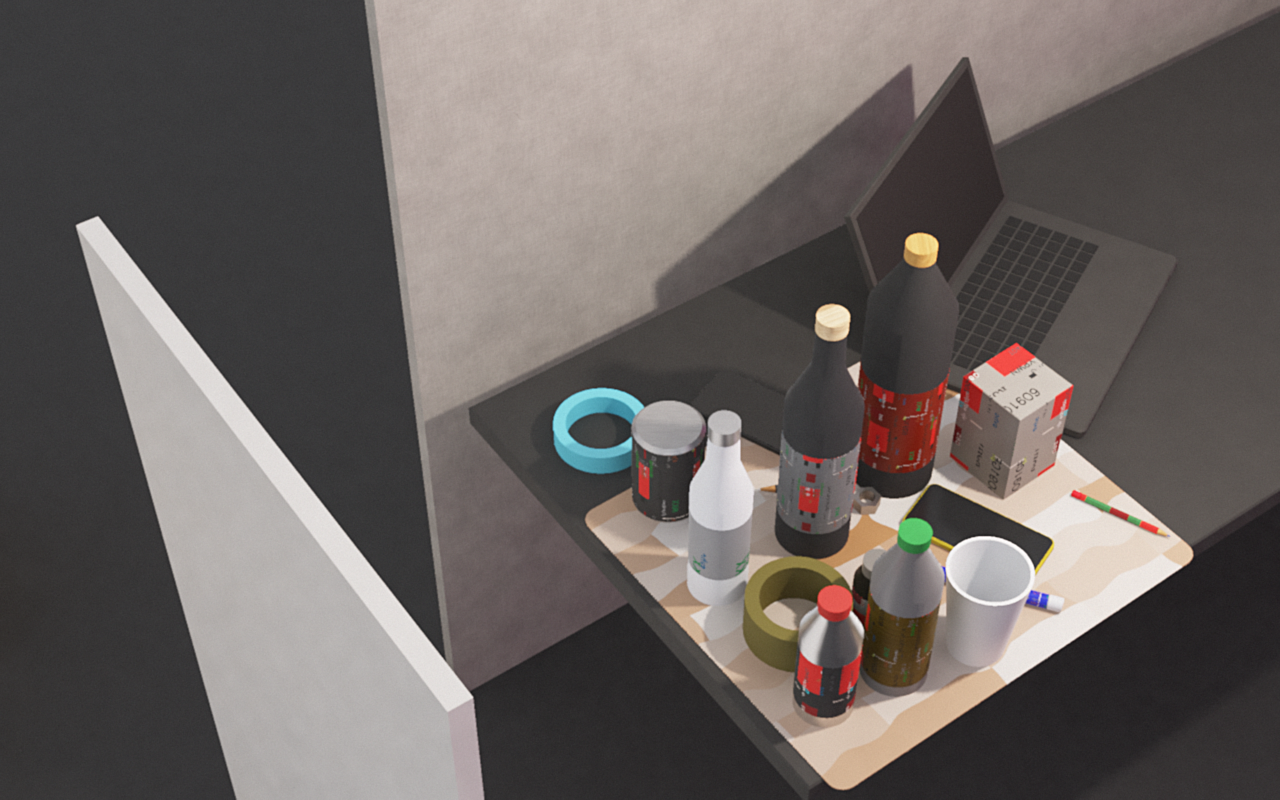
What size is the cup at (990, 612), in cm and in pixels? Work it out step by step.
Real size: about 12.3 cm
Edges: (990, 537), (990, 664)
Size in the image = 664 - 537 = 127 px
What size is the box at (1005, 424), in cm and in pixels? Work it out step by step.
Real size: about 14.0 cm
Edges: (970, 472), (1048, 367)
Size in the image = sqrt((1048 - 970)^2 + (472 - 367)^2) = 131 px
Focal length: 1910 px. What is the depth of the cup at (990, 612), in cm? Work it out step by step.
Depth = focal length * real size / size in the image = 1910 * 12.3 / 127 = 185.0 cm
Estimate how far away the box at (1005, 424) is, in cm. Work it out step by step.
Depth = focal length * real size / size in the image = 1910 * 14.0 / 131 = 204.1 cm
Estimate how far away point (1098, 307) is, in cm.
215.7
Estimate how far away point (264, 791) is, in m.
2.071
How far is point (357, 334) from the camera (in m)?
3.067
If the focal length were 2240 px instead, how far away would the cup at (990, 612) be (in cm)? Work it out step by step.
Depth = focal length * real size / size in the image = 2240 * 12.3 / 127 = 216.9 cm
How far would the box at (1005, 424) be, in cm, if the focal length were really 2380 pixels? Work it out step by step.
Depth = focal length * real size / size in the image = 2380 * 14.0 / 131 = 254.4 cm
